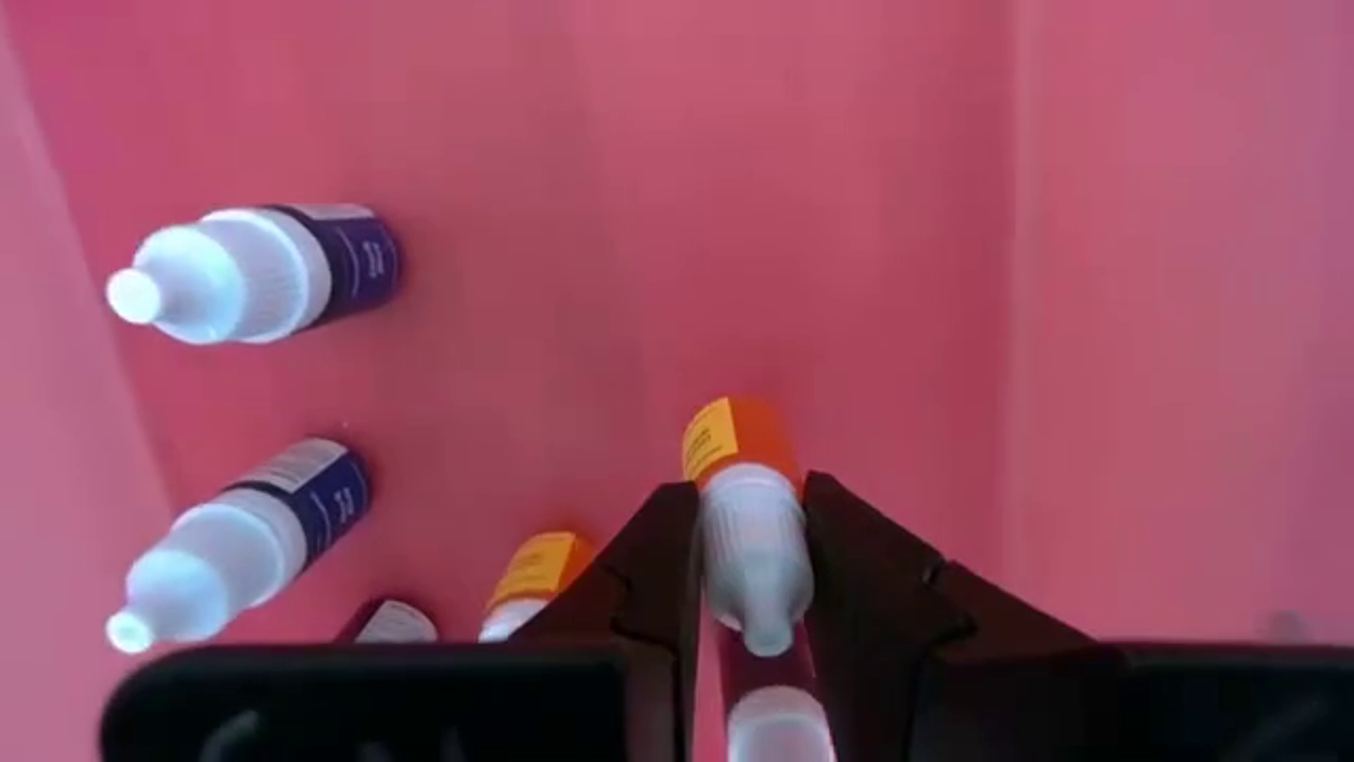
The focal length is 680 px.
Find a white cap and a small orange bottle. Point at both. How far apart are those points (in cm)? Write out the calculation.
White cap: pixel (758, 572), depth ≈ 8.6 cm
Small orange bottle: pixel (741, 466), depth ≈ 9.8 cm
Difference across the image ≈ 1.2 cm
Depth difference = 9.8 - 8.6 = 1.2 cm
Distance = √(difference across the image² + depth difference²) = √(1.2² + 1.2²) = 1.7 cm
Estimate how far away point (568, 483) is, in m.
0.13
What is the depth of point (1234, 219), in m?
0.12
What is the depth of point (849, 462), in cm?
13.0
